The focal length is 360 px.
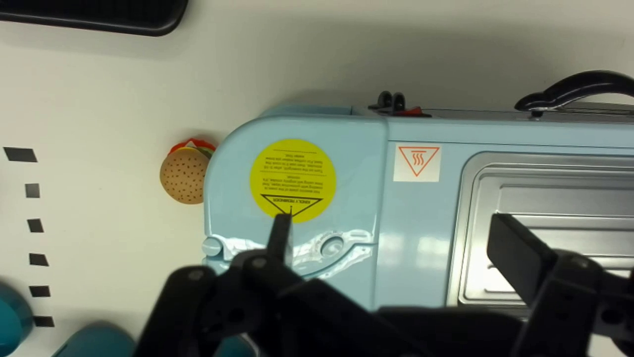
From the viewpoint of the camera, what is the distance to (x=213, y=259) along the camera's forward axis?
288 mm

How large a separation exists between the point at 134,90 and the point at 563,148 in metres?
0.459

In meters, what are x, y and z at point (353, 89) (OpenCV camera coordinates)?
(0.044, -0.113, 0.457)

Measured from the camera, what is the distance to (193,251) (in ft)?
1.676

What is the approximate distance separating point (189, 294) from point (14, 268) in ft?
1.899

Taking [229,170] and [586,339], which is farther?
[229,170]

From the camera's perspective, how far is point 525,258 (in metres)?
0.131

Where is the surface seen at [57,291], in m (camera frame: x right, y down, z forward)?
(-0.376, 0.161, 0.524)

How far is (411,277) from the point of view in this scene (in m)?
0.301

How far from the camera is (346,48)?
0.444 metres

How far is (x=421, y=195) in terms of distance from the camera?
283 millimetres

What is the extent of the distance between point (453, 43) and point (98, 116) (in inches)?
17.76

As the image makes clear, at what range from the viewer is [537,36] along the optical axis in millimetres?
445

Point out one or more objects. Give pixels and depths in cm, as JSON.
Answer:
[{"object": "blue appliance", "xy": [415, 212], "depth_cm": 28.6}]

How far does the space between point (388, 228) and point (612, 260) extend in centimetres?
19.9

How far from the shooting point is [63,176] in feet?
1.572

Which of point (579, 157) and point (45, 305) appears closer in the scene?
point (579, 157)

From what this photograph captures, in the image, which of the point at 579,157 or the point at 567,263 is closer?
the point at 567,263
